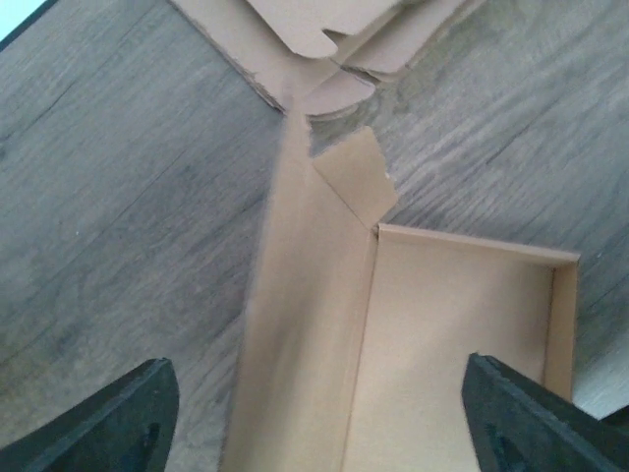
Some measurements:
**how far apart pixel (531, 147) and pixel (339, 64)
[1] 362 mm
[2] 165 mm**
[2]

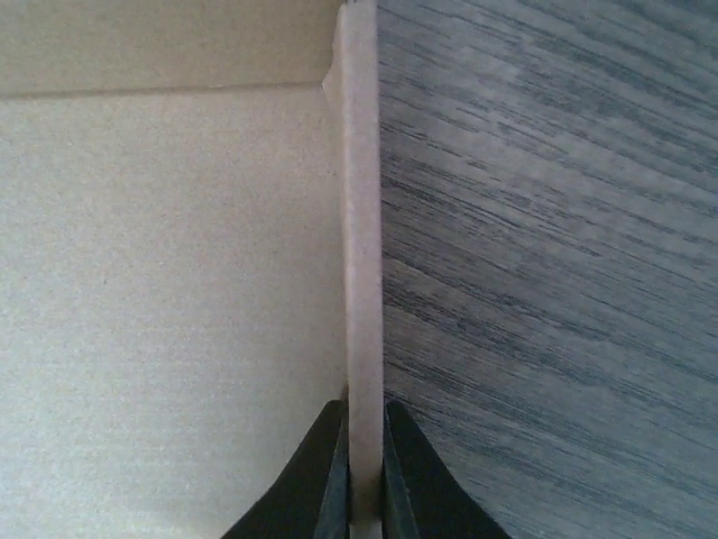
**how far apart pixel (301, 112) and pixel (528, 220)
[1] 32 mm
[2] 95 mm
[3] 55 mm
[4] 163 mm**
[3]

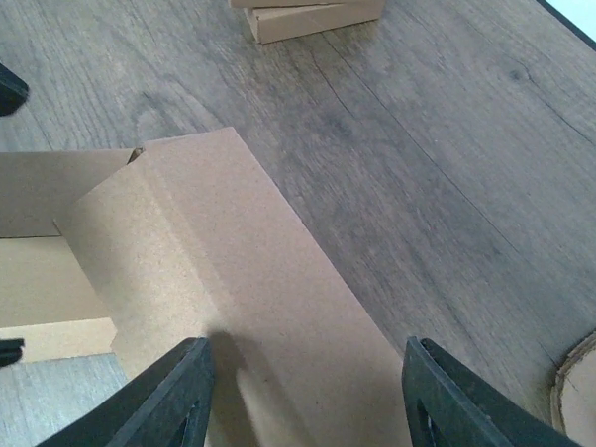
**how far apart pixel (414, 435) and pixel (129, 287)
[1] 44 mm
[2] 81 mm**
[2]

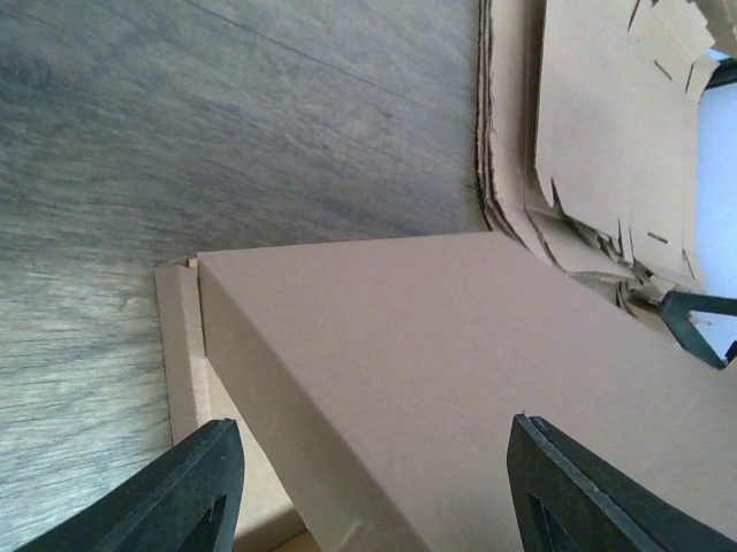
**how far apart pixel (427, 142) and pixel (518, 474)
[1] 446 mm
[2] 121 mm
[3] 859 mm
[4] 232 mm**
[4]

